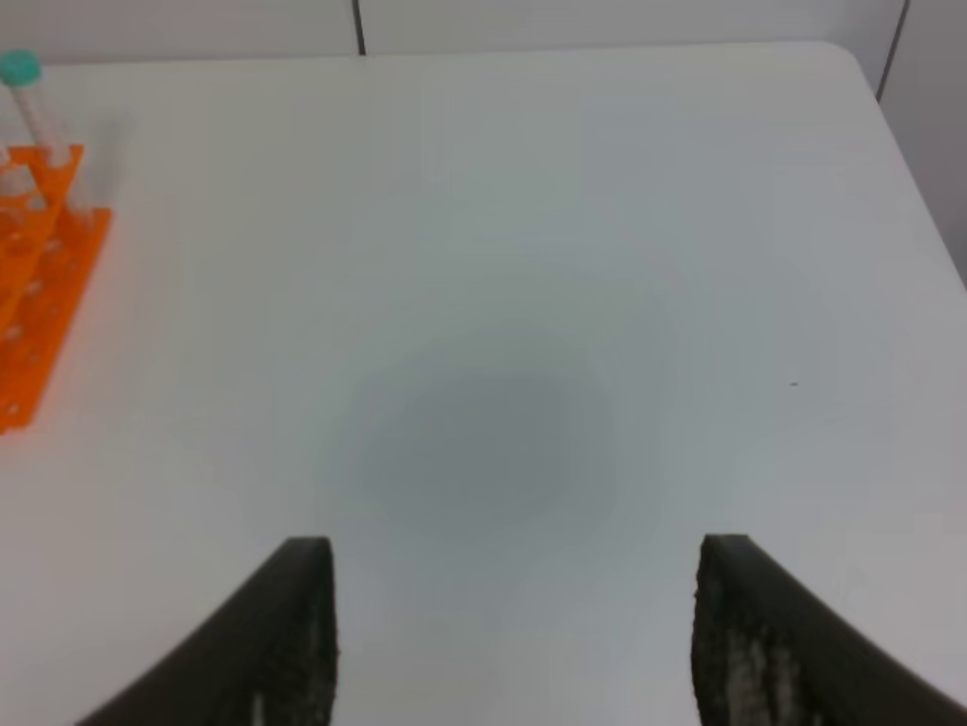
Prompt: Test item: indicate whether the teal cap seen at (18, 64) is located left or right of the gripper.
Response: left

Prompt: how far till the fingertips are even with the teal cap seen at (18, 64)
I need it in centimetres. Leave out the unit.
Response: 38.4

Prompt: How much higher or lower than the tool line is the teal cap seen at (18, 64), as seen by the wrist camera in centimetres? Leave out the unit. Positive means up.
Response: 3.4

